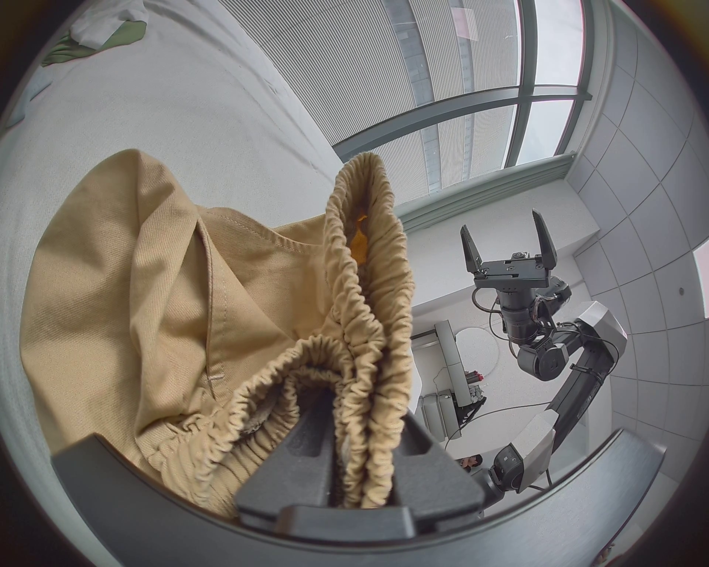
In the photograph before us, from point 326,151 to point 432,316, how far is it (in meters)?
2.15

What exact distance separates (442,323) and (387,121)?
6.662 ft

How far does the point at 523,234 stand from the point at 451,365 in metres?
1.62

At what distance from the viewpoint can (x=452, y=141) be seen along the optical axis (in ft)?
3.76

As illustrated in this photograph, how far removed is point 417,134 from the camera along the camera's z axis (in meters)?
1.07

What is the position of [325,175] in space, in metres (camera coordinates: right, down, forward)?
(-0.092, -0.351, 0.570)

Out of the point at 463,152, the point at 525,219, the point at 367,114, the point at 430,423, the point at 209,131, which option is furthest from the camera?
the point at 430,423

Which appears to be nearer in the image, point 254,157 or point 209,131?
point 209,131

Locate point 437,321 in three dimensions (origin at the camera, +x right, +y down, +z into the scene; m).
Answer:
(1.044, 0.471, 2.265)

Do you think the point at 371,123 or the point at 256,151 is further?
the point at 371,123

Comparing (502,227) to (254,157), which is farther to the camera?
(502,227)

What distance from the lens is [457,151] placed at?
4.066 feet

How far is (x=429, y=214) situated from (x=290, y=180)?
1.71 metres

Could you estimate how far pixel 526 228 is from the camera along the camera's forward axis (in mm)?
1535

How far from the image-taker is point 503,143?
1.17 metres

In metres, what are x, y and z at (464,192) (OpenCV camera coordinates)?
(1.014, -0.841, 1.507)

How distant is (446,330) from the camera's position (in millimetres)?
2041

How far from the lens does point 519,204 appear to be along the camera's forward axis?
158.5 cm

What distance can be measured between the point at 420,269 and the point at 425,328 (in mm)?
853

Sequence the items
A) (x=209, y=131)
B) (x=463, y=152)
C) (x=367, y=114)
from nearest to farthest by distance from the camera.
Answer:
1. (x=209, y=131)
2. (x=367, y=114)
3. (x=463, y=152)

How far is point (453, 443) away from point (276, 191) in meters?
2.98

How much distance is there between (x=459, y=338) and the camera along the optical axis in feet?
7.08

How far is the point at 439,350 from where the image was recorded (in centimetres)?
222.9
